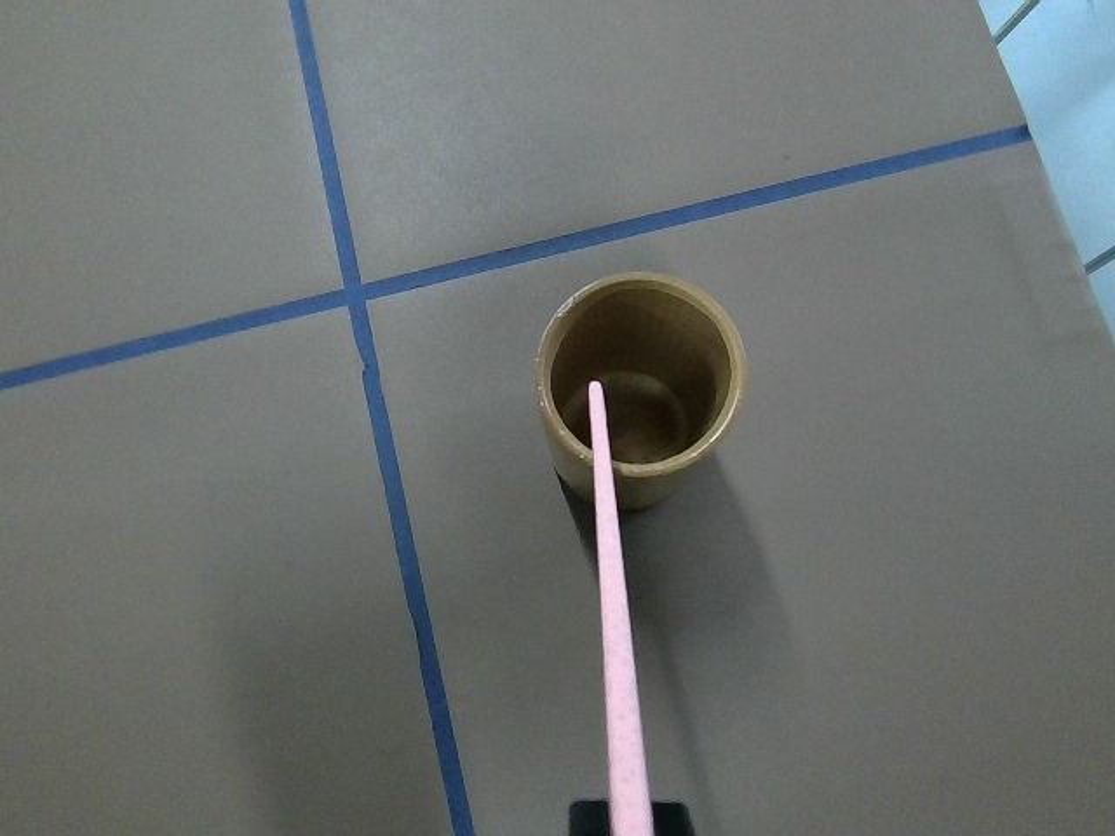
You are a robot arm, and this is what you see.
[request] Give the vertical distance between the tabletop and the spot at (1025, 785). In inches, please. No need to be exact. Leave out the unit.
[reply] 0
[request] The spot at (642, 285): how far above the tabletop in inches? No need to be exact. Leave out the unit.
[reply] 5
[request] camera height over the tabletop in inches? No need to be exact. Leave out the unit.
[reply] 17
